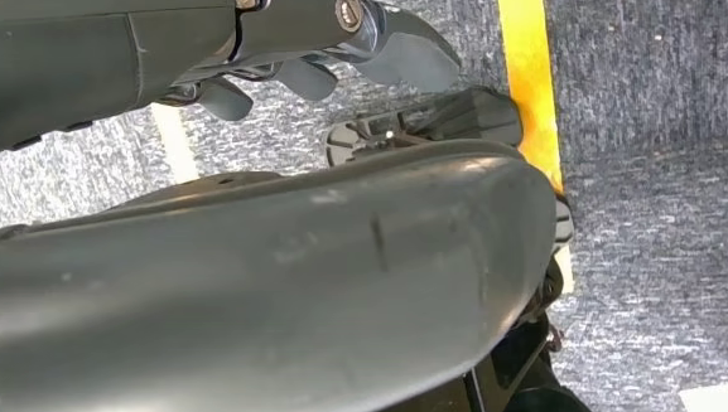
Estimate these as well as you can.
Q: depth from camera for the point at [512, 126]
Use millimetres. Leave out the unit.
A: 599
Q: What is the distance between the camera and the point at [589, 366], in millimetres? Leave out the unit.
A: 709
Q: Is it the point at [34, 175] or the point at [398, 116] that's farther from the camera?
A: point at [34, 175]
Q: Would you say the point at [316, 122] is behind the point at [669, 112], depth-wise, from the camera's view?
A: Yes
